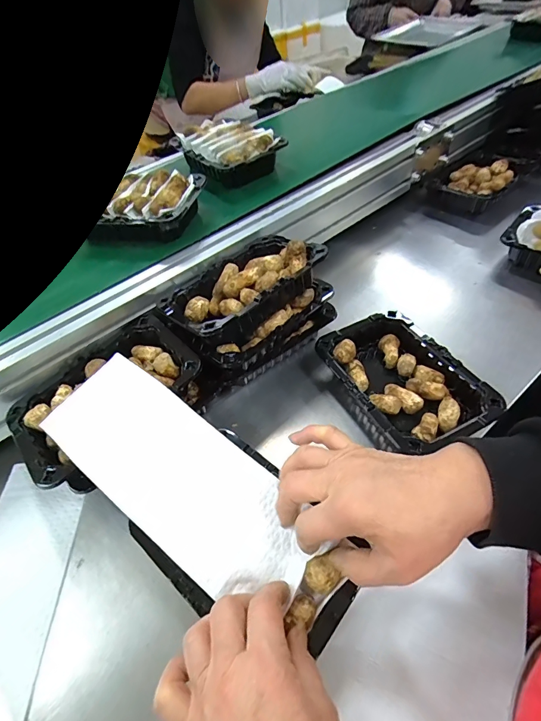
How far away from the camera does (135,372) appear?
1.259ft

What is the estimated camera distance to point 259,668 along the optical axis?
0.21 m

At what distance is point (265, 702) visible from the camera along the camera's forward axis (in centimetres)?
19.8

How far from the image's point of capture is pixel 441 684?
272 mm

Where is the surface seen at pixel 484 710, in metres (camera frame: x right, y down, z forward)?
(0.149, 0.243, 0.260)

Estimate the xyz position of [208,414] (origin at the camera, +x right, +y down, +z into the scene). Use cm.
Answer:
(-7.5, 6.5, 44.9)

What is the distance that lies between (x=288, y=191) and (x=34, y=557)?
58.7 cm

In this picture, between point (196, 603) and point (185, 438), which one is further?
point (185, 438)

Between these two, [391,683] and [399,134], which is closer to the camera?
[391,683]

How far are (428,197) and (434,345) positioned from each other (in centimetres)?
40.3

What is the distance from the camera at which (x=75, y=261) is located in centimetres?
50.6

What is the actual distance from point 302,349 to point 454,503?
31.0 cm

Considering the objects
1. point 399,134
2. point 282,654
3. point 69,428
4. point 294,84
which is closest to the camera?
point 282,654

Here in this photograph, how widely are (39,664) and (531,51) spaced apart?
5.152ft

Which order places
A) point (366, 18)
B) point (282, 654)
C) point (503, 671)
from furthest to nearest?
point (366, 18) > point (503, 671) > point (282, 654)

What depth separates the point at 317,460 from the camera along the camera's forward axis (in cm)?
28.9

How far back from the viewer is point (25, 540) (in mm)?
382

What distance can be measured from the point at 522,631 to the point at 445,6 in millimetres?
2071

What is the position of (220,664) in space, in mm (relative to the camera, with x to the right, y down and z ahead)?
(-29, 180, 221)

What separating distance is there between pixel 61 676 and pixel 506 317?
61.7cm

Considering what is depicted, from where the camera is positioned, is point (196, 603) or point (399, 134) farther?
point (399, 134)

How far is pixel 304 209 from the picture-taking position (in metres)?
0.54

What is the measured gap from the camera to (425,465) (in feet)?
0.86
